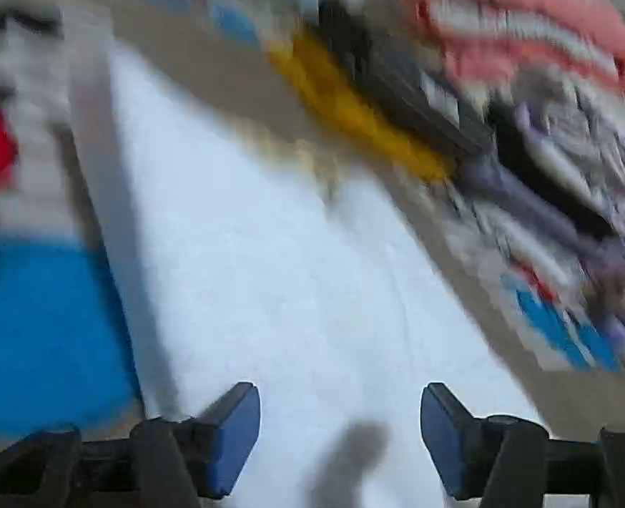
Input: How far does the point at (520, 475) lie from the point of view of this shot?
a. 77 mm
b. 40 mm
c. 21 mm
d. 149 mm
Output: a
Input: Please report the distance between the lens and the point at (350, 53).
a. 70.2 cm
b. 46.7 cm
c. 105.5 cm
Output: b
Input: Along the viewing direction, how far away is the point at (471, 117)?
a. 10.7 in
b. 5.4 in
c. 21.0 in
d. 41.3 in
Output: c
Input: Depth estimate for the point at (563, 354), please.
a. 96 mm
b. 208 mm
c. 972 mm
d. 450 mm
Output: d
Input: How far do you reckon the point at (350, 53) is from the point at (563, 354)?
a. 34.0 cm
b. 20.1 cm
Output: a
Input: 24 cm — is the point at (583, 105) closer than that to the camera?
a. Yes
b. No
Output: b
